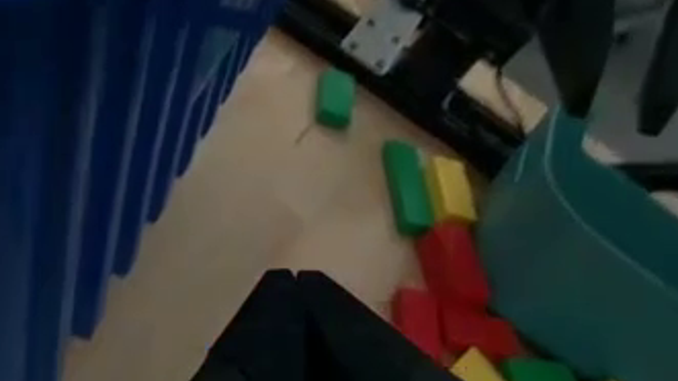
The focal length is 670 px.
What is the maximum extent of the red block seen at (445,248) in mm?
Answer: 64 millimetres
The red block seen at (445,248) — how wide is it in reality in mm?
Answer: 44 millimetres
